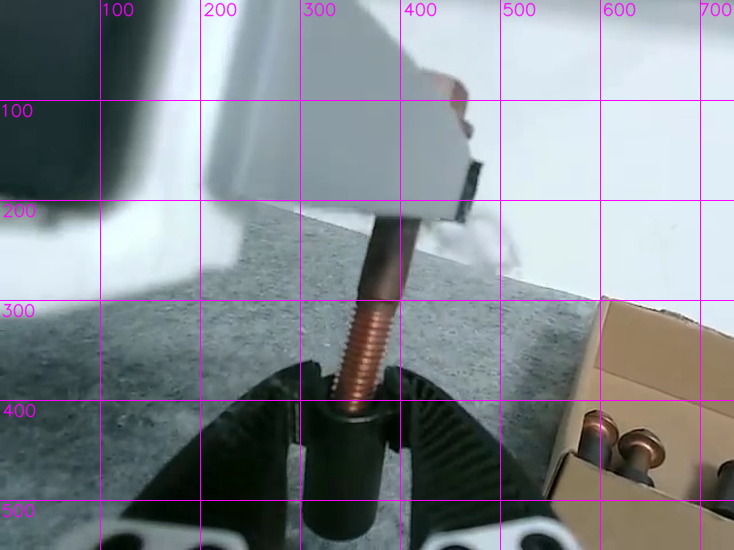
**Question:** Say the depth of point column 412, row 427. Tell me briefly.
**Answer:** About 10.4 cm from the camera.

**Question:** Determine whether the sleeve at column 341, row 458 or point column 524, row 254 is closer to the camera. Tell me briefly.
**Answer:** That's the sleeve at column 341, row 458.

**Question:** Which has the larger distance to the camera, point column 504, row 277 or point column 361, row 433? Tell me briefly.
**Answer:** I think point column 504, row 277.

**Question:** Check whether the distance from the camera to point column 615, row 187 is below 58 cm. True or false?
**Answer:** true

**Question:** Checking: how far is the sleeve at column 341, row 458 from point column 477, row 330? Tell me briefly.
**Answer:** roughly 26.5 cm

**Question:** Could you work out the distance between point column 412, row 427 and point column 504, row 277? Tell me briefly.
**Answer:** Somewhere around 36.8 cm.

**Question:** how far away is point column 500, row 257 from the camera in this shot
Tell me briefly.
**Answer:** About 45.4 cm from the camera.

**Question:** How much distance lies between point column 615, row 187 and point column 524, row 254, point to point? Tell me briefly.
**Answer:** That's roughly 8.8 cm.

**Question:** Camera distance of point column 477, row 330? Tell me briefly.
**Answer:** Roughly 36.7 cm.

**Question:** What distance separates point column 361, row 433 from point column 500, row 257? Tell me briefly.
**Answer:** Somewhere around 36.3 cm.

